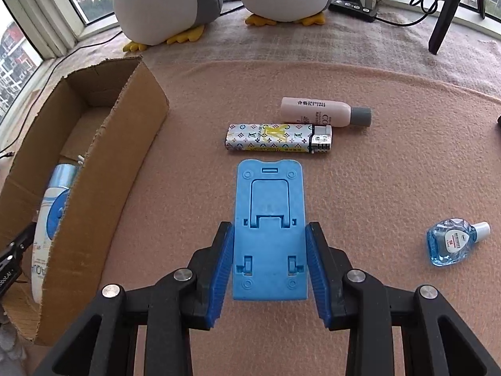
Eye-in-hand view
In the real world, how long is the patterned lighter at (255,138)? Reply in plain English.
Answer:
Roughly 80 mm at its longest.
Estimate depth: the tiny blue bottle at (451,240). Reply in plain English.
Answer:
That's 119 mm.
So which is further, the blue folding phone stand at (268,260) or the power strip at (352,8)? Reply in plain English.
Answer:
the power strip
